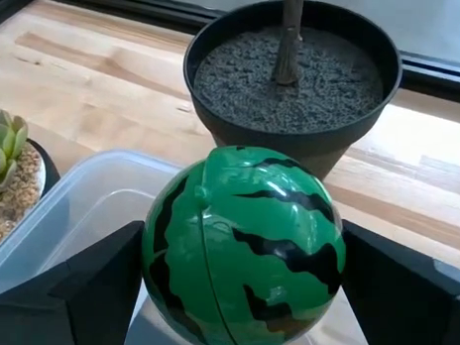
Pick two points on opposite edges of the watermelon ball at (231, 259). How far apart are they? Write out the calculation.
Actual size ≈ 5.5 cm
Edge pixels: (159, 308), (328, 194)
Apparent size = √((328 - 159)² + (308 - 194)²) = 204 px
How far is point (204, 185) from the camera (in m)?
0.08
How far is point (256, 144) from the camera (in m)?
0.16
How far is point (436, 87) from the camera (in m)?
0.28
